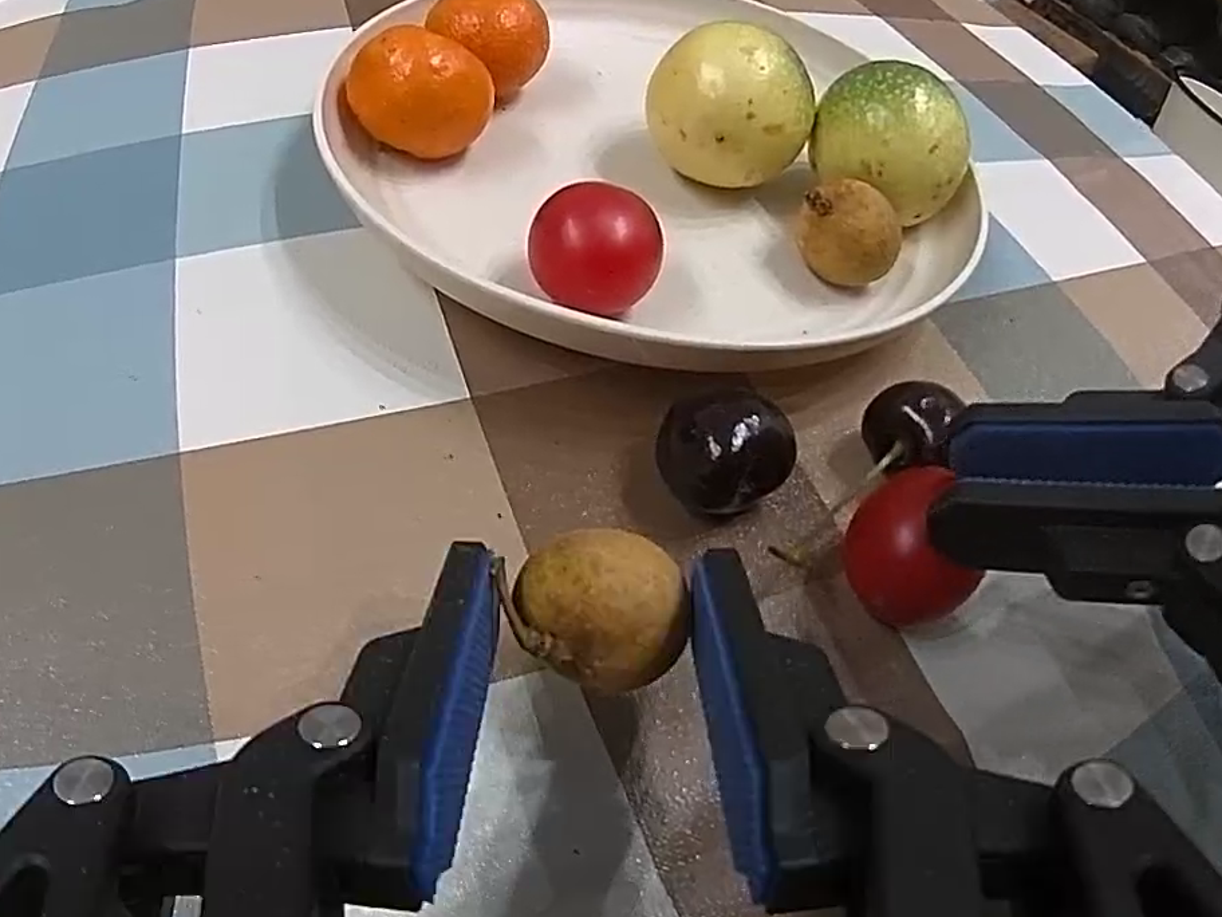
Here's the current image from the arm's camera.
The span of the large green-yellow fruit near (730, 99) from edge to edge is 52 mm.
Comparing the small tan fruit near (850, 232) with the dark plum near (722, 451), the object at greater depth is the small tan fruit.
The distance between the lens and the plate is 233 mm.
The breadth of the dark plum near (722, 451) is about 30 mm.
